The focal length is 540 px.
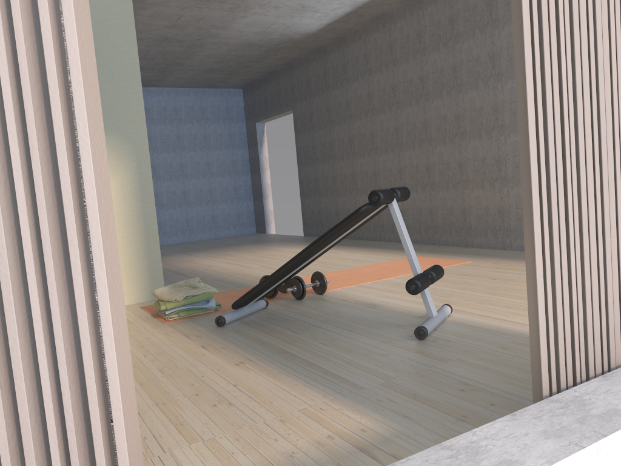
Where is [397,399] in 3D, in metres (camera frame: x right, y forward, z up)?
(0.32, 1.95, -0.60)

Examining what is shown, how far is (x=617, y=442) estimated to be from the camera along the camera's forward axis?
1057 millimetres

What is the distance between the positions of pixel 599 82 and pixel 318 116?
6.86 m

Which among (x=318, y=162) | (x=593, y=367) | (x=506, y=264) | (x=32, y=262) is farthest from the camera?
(x=318, y=162)

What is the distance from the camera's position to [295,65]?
8.45m

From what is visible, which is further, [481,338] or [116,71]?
[116,71]

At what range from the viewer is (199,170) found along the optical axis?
9891 millimetres

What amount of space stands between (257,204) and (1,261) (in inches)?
379

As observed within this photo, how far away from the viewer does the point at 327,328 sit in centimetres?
300

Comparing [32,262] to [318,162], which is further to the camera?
[318,162]

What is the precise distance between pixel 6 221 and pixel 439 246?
565 cm

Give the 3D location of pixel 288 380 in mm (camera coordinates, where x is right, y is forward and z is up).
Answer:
(-92, 2242, -613)

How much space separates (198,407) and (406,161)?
16.2ft

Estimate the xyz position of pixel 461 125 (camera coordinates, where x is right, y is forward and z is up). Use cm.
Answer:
(158, 564, 113)

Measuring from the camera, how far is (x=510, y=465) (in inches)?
38.1

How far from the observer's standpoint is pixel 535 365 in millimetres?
1301

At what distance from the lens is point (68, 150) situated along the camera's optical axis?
75cm

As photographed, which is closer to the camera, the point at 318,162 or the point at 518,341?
the point at 518,341

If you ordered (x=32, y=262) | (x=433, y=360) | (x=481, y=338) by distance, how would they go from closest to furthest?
(x=32, y=262), (x=433, y=360), (x=481, y=338)

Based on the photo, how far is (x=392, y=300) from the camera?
11.7ft

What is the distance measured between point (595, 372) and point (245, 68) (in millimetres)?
8040

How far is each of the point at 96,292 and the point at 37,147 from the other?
1.96 feet

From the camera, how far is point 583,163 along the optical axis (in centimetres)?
131
